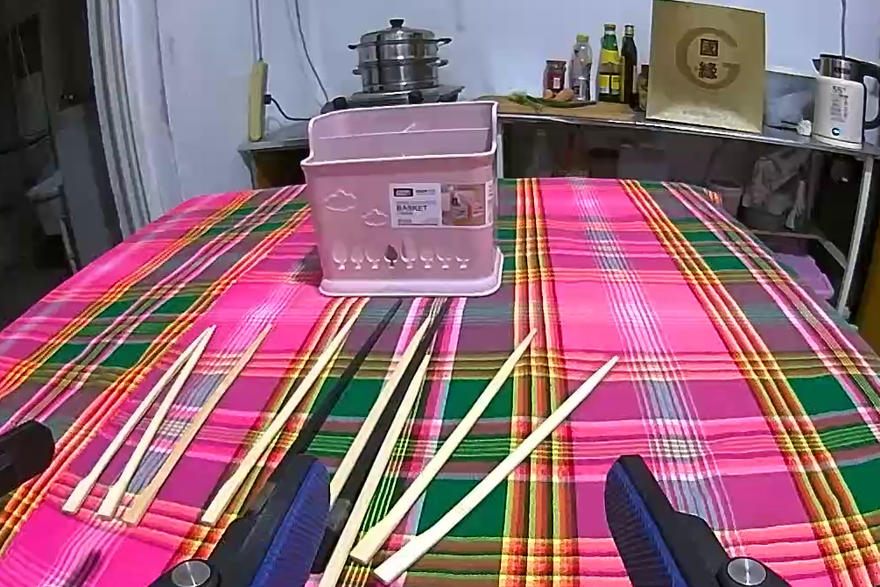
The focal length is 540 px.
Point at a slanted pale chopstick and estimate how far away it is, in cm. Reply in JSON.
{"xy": [415, 547], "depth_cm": 20.6}
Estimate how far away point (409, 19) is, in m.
1.60
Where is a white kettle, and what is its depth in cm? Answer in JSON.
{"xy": [839, 112], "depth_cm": 102.1}
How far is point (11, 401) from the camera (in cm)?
30.3
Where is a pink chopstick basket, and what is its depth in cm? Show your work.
Pixel: (401, 183)
Edges: (310, 203), (496, 198)
Size in pixels = sqrt((496 - 310)^2 + (203 - 198)^2) = 186 px
Real size ≈ 14.2 cm
Depth = focal length * real size / size in pixels = 540 * 14.2 / 186 = 41.2 cm
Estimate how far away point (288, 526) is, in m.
0.09
